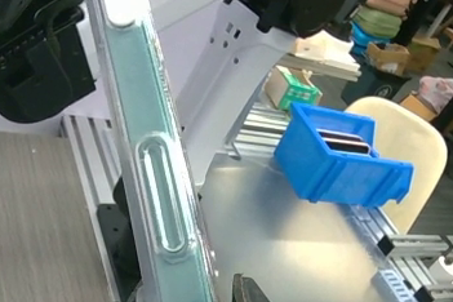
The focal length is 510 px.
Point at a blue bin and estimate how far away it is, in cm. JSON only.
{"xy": [323, 174], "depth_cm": 85.5}
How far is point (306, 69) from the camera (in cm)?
138.6
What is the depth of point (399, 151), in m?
1.516
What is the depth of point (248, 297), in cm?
11.9
